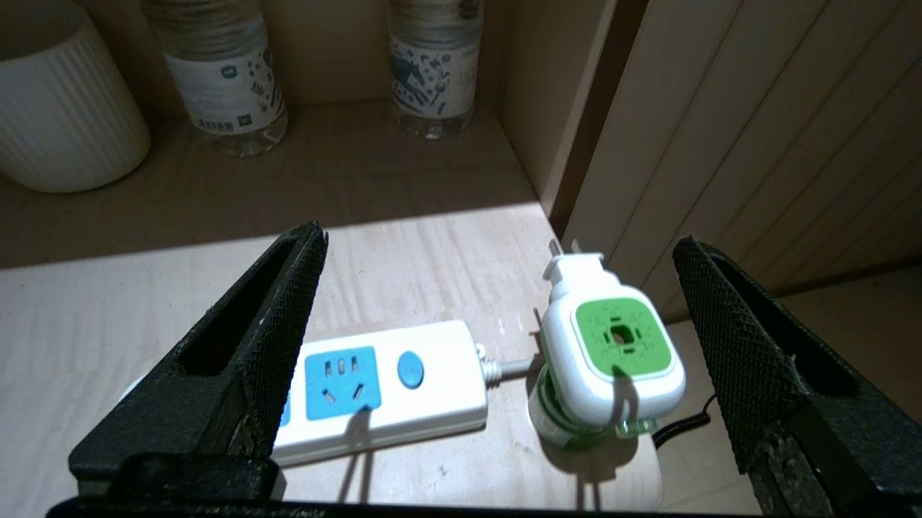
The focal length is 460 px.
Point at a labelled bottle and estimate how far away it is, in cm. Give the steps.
Pixel: (209, 31)
Endpoints: (176, 83), (272, 58)
Apparent size = sqrt((272 - 176)**2 + (83 - 58)**2) = 99 px
True size ~ 6.7 cm
Distance from the camera = focal length * true size / apparent size = 460 * 6.7 / 99 = 31.1 cm
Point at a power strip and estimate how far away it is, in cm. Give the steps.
Pixel: (392, 387)
Endpoints: (362, 335), (383, 446)
Apparent size = sqrt((383 - 362)**2 + (446 - 335)**2) = 113 px
True size ~ 5.8 cm
Distance from the camera = focal length * true size / apparent size = 460 * 5.8 / 113 = 23.6 cm
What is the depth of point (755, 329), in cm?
8.8
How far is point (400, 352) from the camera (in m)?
0.246
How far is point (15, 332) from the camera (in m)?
0.266
